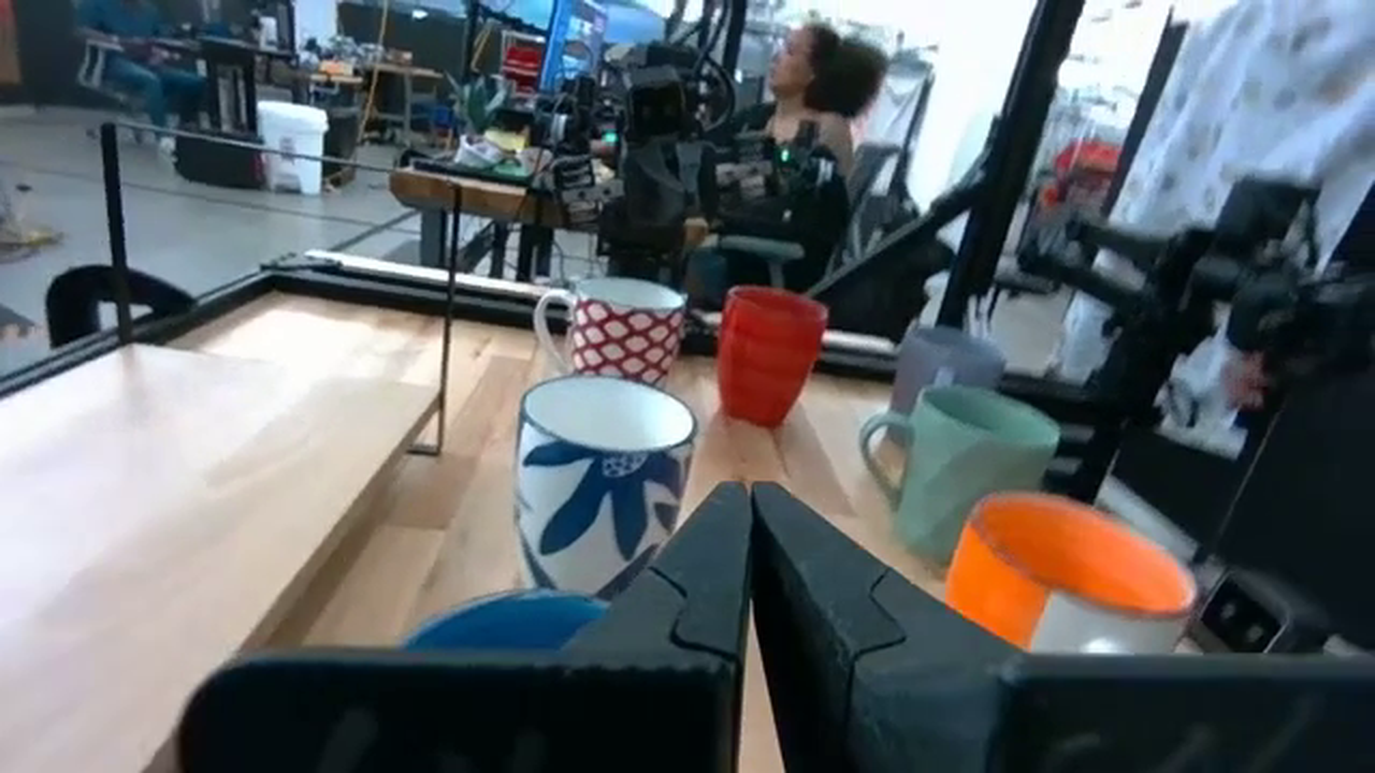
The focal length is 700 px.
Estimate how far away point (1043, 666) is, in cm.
3.6
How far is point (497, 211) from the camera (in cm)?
174.4
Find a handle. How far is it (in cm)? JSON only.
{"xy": [546, 342], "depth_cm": 62.6}
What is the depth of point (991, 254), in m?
0.755
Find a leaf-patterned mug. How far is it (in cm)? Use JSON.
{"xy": [609, 430], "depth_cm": 34.6}
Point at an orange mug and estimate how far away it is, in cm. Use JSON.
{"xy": [1109, 578], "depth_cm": 31.0}
